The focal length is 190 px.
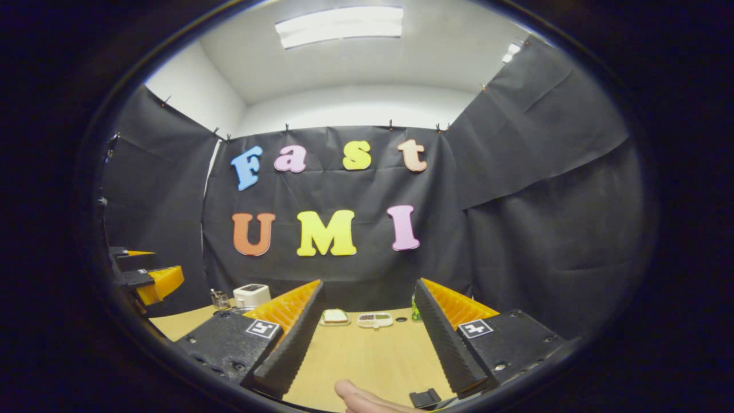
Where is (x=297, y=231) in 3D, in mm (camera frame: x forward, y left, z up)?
(1086, 440, -147)

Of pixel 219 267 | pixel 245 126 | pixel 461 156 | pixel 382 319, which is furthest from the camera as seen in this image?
pixel 245 126

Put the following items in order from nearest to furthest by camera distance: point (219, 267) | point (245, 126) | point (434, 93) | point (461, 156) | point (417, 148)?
point (219, 267) < point (461, 156) < point (417, 148) < point (245, 126) < point (434, 93)

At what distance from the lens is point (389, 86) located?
82.04 inches

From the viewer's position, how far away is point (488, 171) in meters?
0.87

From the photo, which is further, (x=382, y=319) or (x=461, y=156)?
(x=461, y=156)

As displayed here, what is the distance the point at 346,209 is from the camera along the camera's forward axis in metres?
1.16

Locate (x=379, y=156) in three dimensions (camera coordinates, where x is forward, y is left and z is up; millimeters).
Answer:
(1284, -84, 443)

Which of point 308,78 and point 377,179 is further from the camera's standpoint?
point 308,78

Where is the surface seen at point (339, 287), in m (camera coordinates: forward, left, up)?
(0.991, 0.168, -0.510)

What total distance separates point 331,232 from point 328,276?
303mm

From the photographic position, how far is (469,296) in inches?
37.24

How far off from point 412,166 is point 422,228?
1.618ft

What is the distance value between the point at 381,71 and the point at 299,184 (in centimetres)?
220.8

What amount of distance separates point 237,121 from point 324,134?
1.77 metres

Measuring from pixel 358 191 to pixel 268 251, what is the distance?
2.384ft

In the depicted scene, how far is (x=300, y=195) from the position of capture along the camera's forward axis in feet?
3.80

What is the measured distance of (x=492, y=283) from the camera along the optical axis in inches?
30.46

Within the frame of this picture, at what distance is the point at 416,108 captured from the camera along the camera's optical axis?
6.238 feet

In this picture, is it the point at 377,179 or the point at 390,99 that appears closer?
the point at 377,179

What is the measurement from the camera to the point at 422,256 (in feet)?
3.50

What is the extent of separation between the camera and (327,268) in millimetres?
1025

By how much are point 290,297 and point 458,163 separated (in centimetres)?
135.2
